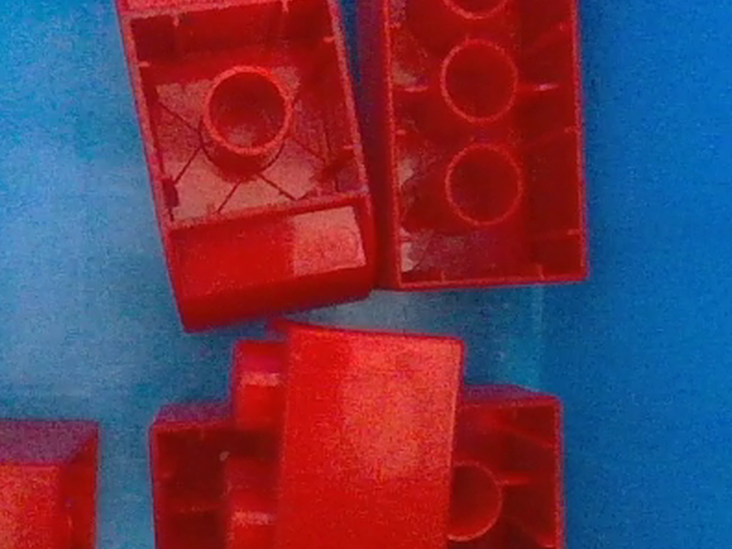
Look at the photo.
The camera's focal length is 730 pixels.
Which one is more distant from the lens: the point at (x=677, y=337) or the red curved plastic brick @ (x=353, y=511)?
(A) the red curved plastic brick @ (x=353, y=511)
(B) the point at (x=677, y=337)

B

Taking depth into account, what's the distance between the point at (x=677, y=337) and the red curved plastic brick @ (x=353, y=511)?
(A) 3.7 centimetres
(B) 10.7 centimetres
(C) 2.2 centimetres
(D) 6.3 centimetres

D

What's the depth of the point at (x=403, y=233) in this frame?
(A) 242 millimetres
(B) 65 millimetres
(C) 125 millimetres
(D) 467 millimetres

C

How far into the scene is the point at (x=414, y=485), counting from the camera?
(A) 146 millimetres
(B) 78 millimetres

B

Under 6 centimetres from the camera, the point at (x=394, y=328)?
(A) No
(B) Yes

A

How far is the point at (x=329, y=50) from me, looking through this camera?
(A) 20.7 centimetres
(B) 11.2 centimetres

B

